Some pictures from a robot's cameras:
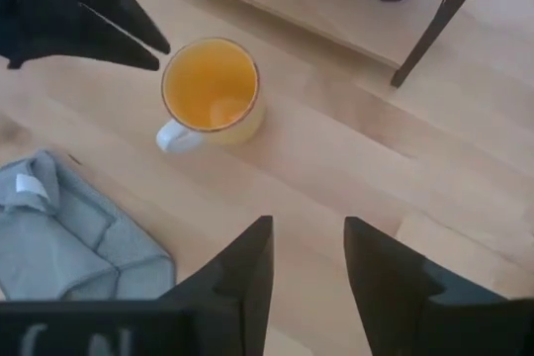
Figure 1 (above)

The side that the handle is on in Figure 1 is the left.
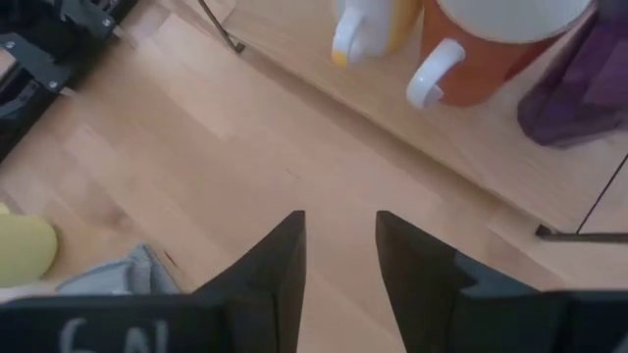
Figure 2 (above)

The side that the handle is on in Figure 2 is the right.
